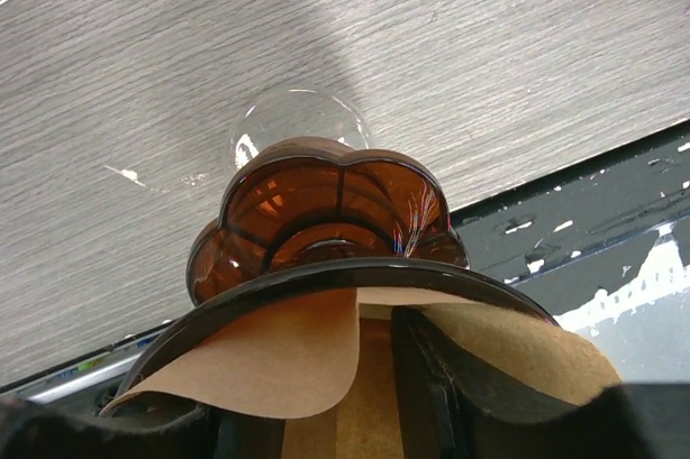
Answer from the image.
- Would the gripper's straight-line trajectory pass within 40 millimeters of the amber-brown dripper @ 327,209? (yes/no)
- Yes.
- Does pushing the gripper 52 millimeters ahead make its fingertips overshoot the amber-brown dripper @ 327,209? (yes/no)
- Yes.
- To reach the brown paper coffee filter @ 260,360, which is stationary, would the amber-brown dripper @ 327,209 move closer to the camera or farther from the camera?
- Closer.
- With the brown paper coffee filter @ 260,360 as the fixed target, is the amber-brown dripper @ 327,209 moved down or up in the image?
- Down.
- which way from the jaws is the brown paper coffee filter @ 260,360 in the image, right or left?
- Left.
